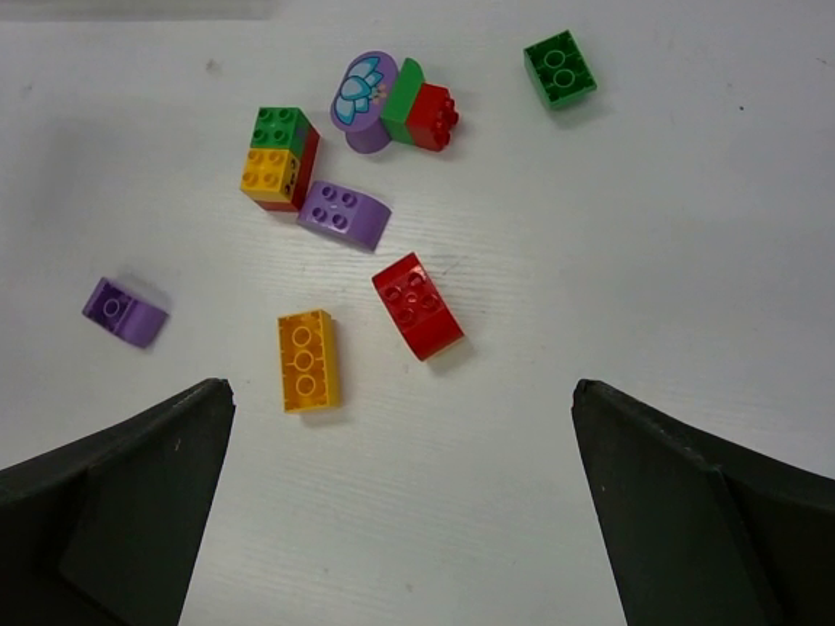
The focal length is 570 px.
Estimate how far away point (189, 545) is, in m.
0.123
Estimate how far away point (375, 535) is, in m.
0.350
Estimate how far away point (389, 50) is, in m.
0.428
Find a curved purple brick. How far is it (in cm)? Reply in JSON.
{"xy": [341, 212], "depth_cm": 38.6}
